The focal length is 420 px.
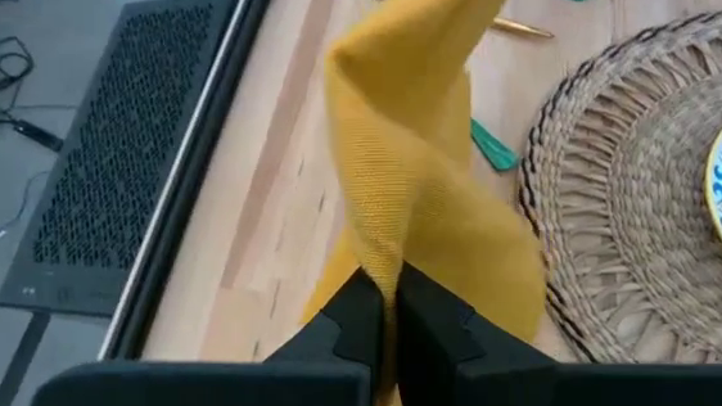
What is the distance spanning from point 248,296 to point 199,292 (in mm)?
47

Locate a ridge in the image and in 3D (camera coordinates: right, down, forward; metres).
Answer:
(375,251), at (0.003, 0.010, 0.085)

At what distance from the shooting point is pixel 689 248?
0.294 meters

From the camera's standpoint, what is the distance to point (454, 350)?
62mm

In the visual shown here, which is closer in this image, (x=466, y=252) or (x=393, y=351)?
(x=393, y=351)

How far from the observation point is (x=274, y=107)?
1.398 ft

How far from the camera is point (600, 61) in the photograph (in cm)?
36.7

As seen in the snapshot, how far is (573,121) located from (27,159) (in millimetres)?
1838

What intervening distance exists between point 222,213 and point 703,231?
38.0cm

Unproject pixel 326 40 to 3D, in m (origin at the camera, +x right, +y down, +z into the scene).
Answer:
(-0.037, -0.175, 0.449)

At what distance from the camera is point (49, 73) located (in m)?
1.688

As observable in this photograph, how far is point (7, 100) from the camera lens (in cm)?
166.4

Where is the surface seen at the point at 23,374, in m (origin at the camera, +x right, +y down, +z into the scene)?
(-0.987, 0.502, 1.166)

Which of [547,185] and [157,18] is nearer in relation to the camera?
[547,185]

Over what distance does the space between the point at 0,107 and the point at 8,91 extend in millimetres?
82

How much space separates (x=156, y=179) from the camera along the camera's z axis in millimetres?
608

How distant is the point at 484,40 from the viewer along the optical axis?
0.408 meters

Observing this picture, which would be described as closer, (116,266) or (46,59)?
(116,266)
